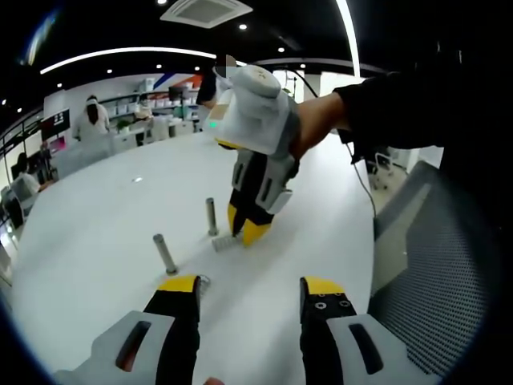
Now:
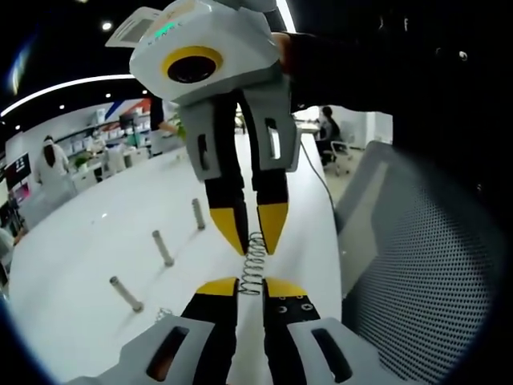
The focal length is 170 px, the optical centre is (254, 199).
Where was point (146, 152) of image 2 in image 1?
[191, 126]
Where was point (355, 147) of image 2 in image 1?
[398, 164]
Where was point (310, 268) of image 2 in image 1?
[347, 265]
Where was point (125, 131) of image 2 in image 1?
[173, 103]
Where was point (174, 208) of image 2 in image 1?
[222, 183]
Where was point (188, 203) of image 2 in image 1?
hidden
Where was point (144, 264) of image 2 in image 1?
[186, 229]
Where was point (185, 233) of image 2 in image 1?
hidden
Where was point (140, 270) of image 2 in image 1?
[181, 234]
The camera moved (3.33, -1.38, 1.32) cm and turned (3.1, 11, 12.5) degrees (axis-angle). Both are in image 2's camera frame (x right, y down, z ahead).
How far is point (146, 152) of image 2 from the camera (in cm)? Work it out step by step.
In image 1: (191, 126)
Lens distortion: too large to triangulate
Depth ≈ 268.6 cm
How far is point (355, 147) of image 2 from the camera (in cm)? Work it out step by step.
In image 1: (398, 164)
Lens distortion: too large to triangulate
Depth ≈ 381.5 cm
